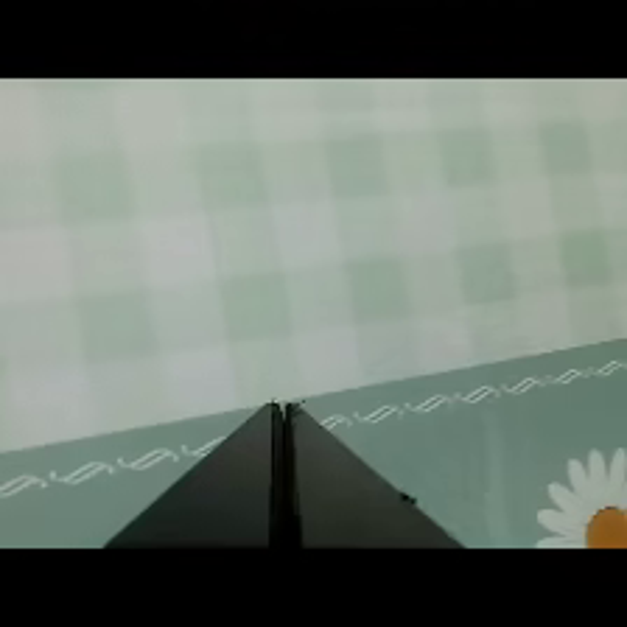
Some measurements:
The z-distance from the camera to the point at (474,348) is 43.9 centimetres.
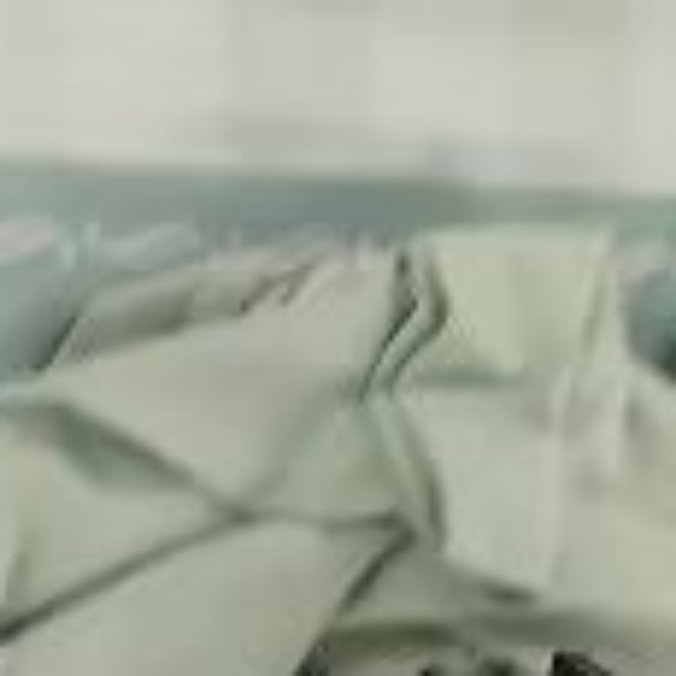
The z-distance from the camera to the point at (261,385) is 33.4 centimetres.
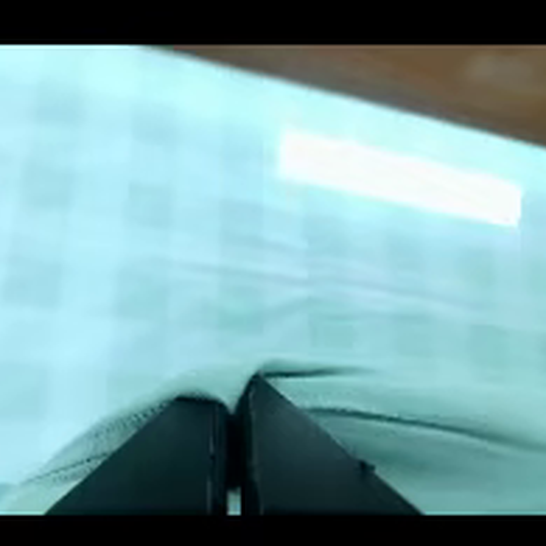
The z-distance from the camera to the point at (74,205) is 48.9 centimetres.
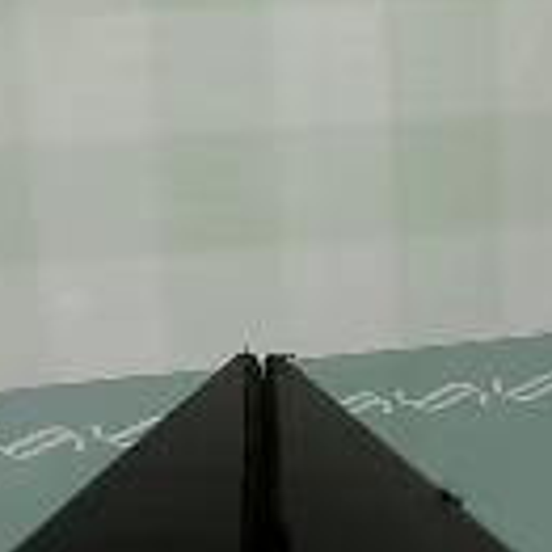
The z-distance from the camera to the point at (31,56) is 31.5 centimetres.
